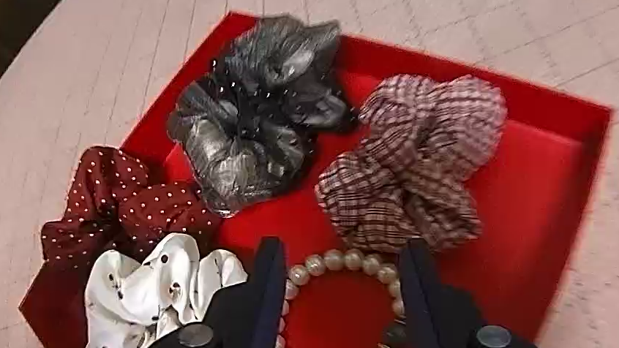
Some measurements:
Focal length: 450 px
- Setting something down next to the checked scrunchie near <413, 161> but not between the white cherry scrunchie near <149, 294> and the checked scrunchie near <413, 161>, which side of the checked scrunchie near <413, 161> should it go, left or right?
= right
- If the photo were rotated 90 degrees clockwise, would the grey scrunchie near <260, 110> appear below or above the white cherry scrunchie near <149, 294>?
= below
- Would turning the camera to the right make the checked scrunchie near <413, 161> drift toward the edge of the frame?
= no
